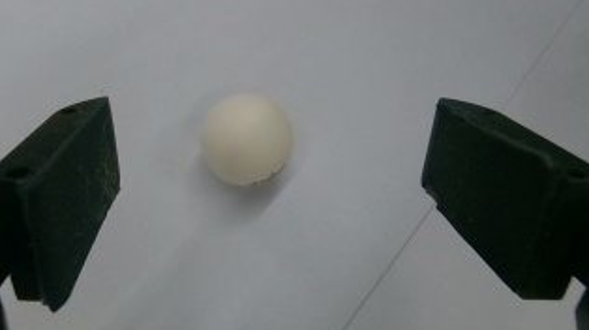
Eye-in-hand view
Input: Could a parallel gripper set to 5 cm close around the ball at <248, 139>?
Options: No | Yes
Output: Yes
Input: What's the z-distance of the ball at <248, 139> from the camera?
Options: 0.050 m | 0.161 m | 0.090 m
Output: 0.161 m
